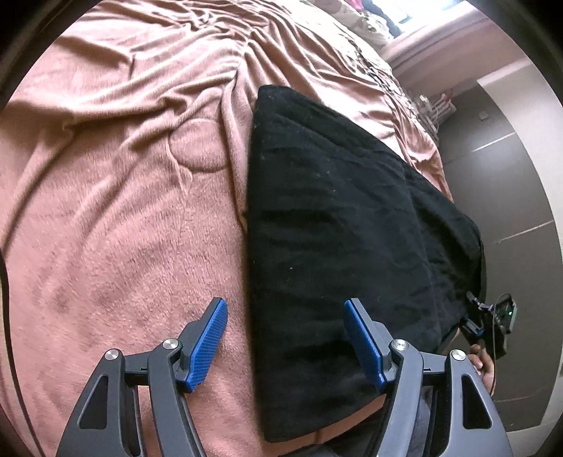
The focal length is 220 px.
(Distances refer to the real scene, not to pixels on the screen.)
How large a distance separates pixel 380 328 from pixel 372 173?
0.596 feet

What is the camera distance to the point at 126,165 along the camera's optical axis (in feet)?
0.348

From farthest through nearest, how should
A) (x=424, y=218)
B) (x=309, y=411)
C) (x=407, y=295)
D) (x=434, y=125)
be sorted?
(x=434, y=125) → (x=424, y=218) → (x=407, y=295) → (x=309, y=411)

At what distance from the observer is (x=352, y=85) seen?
1.131 ft

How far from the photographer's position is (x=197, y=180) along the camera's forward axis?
5.43 inches

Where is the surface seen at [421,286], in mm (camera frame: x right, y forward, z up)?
(154, 200, -48)

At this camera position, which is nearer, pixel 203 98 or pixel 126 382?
pixel 126 382

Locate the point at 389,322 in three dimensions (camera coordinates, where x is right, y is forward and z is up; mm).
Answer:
(92, 161, -68)

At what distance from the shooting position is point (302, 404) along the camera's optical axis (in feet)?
0.364

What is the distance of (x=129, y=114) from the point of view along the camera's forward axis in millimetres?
107

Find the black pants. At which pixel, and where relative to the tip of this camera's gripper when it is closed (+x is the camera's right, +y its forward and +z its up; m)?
(338, 225), offset (0.043, 0.033, 0.049)

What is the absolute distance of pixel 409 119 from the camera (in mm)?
462

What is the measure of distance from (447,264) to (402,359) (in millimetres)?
296

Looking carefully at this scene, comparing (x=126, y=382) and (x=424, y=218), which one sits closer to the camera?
(x=126, y=382)

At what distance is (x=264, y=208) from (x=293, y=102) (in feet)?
0.396

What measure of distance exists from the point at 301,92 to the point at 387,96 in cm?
38.8

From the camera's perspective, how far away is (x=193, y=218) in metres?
0.130

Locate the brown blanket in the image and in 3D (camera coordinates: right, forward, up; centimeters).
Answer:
[116,218], at (-9.7, 9.9, 1.5)

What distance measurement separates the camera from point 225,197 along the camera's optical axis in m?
0.147
